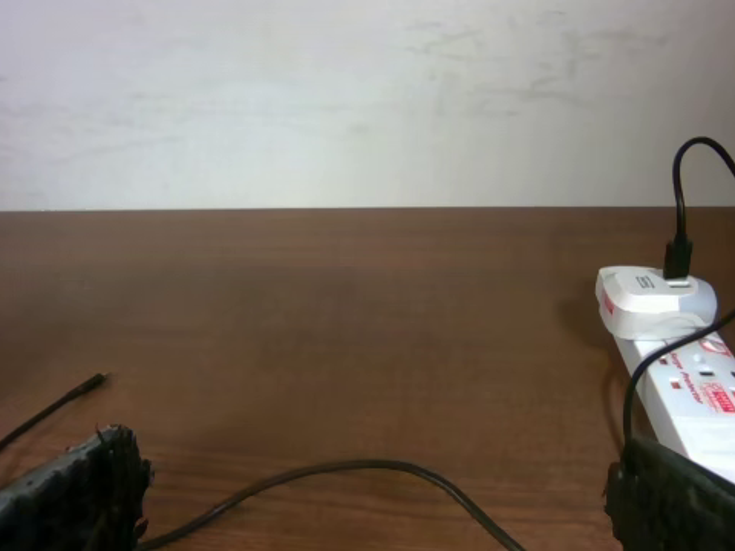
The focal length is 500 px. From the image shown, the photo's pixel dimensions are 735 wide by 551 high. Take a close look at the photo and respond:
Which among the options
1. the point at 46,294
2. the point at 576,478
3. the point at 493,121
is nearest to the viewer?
the point at 576,478

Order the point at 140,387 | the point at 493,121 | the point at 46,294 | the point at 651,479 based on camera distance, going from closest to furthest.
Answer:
the point at 651,479, the point at 140,387, the point at 46,294, the point at 493,121

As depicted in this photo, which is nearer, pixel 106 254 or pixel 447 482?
pixel 447 482

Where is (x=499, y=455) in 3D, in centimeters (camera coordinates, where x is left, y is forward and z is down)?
(-8.0, 29.5, 10.8)

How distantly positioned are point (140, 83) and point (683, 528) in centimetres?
65.9

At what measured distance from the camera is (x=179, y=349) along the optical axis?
1.337 feet

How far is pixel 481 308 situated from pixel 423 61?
285 millimetres

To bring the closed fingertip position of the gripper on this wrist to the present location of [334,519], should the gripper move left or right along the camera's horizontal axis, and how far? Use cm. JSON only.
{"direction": "left", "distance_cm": 2.0}

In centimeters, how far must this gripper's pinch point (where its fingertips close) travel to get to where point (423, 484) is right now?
20.8

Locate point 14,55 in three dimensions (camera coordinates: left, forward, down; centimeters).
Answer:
(41.4, 59.1, -25.8)

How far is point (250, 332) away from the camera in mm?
422

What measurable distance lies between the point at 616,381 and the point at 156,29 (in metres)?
0.58

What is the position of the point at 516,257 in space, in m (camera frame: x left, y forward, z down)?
(-0.152, 0.500, -0.018)

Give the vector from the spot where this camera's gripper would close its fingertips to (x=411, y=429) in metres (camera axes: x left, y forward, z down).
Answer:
(-0.025, 0.223, 0.064)

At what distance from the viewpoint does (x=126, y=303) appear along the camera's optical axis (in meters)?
0.47

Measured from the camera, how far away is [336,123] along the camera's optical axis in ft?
1.91

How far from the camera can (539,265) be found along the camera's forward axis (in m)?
0.48

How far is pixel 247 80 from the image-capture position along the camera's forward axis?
57.1 cm

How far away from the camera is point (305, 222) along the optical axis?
0.60 meters

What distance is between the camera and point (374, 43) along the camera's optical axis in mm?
533

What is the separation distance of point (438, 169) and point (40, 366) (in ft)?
1.46

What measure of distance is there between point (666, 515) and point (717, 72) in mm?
588

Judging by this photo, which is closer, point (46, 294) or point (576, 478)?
point (576, 478)

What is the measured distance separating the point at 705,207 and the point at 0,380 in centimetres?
72.3

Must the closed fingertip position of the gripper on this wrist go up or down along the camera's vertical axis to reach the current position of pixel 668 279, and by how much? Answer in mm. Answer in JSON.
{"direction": "up", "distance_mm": 32}

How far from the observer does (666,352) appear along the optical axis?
0.32 m

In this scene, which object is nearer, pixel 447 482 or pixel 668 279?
pixel 447 482
